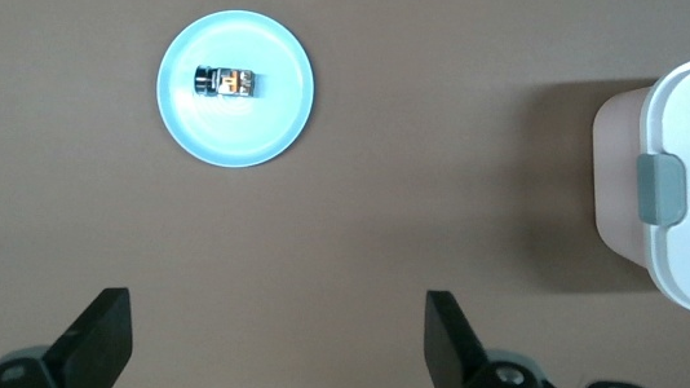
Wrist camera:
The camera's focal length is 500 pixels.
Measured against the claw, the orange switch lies left.
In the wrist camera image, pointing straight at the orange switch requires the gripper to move up.
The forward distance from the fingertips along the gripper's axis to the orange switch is 16.4 inches.
